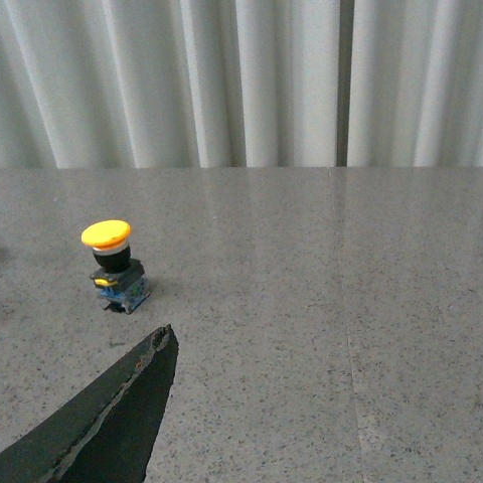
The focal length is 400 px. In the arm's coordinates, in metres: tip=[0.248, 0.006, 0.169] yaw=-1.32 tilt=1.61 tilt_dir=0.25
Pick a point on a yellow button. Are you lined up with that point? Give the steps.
Yellow button: at (114, 264)
Spot straight below the gripper: below the picture
Gap right in the picture ≈ -0.163 m
Gap up in the picture ≈ 0.208 m
Picture right, in the arm's axes = (cos(yaw), sin(yaw)) = (cos(-1.32), sin(-1.32)) = (0.248, -0.969)
Picture up, in the arm's axes = (-sin(yaw), cos(yaw)) = (0.969, 0.248)
Move = gap right * picture right + gap up * picture up = -0.163 * (0.248, -0.969) + 0.208 * (0.969, 0.248) = (0.161, 0.210) m
Target = tip + move = (0.248, 0.006) + (0.161, 0.210) = (0.409, 0.216) m
Distance to move = sqrt(0.161^2 + 0.210^2) = 0.265 m
Lined up (within 0.02 m)? 0.265 >= 0.02, so no
